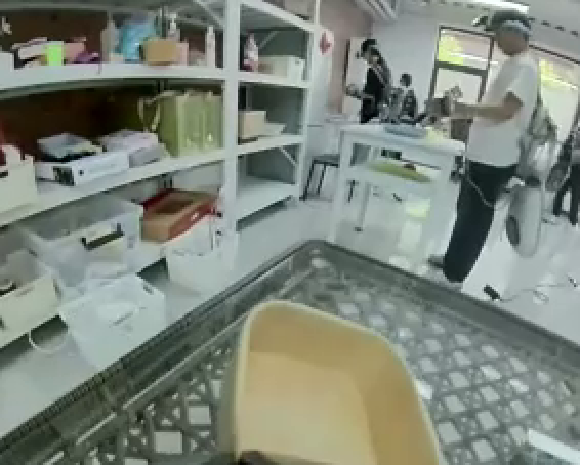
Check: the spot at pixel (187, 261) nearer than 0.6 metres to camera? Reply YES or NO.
NO
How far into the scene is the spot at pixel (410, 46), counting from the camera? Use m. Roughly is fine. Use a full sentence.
The camera depth at the spot at pixel (410, 46) is 5.4 metres.
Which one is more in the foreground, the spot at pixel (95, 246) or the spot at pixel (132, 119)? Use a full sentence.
Out of the spot at pixel (95, 246) and the spot at pixel (132, 119), closest to the camera is the spot at pixel (95, 246).
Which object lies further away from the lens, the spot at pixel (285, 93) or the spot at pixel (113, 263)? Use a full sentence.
Out of the spot at pixel (285, 93) and the spot at pixel (113, 263), the one further from the camera is the spot at pixel (285, 93).
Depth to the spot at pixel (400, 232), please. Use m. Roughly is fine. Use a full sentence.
The estimated depth of the spot at pixel (400, 232) from the camera is 2.6 metres.
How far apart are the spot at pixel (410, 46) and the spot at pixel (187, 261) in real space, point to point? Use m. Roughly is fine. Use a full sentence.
The straight-line distance between the spot at pixel (410, 46) and the spot at pixel (187, 261) is 6.0 metres.
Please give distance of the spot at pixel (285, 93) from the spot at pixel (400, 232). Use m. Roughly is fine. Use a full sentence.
A string stretched from the spot at pixel (285, 93) to the spot at pixel (400, 232) would measure 1.5 metres.
